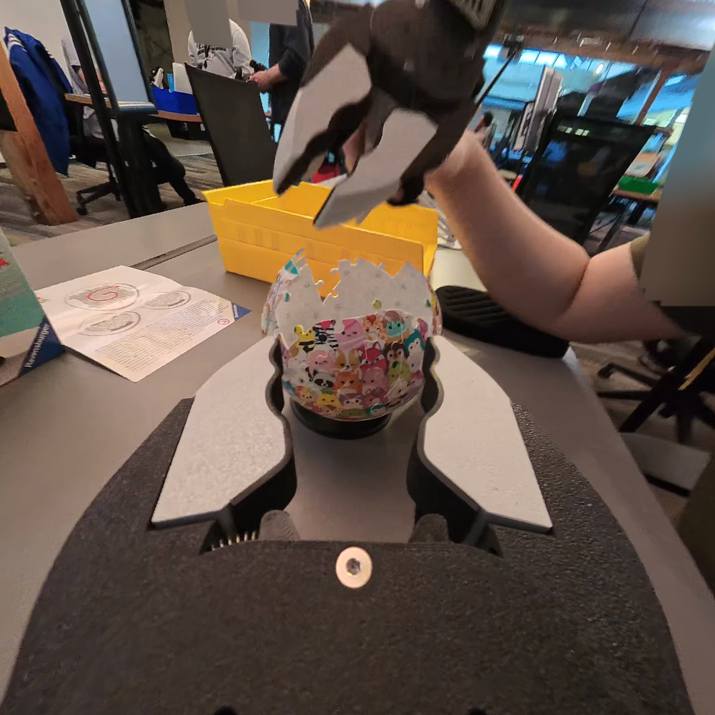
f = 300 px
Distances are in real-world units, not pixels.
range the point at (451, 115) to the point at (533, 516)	0.218m
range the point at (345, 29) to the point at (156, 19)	7.485m
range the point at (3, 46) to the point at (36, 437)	3.076m
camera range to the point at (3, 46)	1.762m
